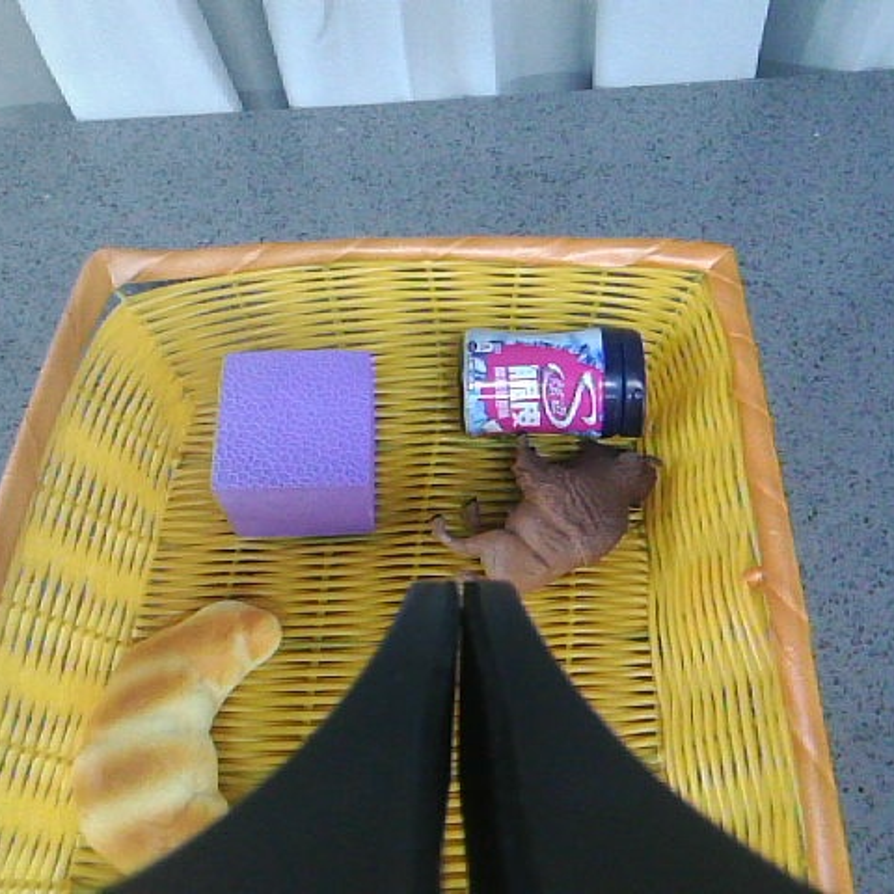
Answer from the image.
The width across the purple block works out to 6.1 centimetres.
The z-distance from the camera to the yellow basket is 35.7 centimetres.
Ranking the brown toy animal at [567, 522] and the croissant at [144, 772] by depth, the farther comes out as the brown toy animal.
